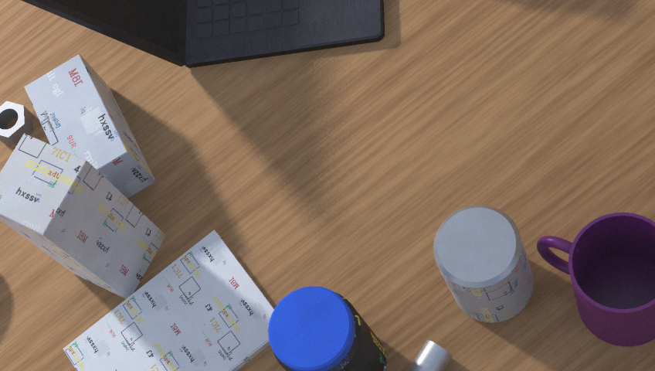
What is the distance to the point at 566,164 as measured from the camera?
1.156m

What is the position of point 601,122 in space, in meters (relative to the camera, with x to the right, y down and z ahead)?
(0.258, -0.059, 1.163)

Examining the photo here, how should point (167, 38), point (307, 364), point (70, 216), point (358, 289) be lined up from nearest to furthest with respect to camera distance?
1. point (307, 364)
2. point (70, 216)
3. point (358, 289)
4. point (167, 38)

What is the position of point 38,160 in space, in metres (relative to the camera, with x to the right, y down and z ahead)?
(-0.252, -0.022, 1.077)

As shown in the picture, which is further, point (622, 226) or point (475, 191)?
point (475, 191)

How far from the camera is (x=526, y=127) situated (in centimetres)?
118.0

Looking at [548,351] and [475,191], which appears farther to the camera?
[475,191]

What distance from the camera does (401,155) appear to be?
1202 mm

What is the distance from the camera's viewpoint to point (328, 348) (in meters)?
1.006

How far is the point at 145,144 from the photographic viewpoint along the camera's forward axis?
127.9 centimetres

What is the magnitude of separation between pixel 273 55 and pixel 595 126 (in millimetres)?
339

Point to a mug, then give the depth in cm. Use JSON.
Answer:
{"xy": [611, 276], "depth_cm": 110.0}

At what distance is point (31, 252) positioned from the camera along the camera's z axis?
1.264m

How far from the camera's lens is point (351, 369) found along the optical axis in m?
1.033

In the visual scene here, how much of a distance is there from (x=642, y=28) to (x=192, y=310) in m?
0.510

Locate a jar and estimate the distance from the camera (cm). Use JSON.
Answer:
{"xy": [323, 334], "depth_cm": 101.2}

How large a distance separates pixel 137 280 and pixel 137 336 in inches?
2.31

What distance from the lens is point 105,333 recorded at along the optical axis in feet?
3.928

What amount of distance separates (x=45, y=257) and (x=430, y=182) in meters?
0.400
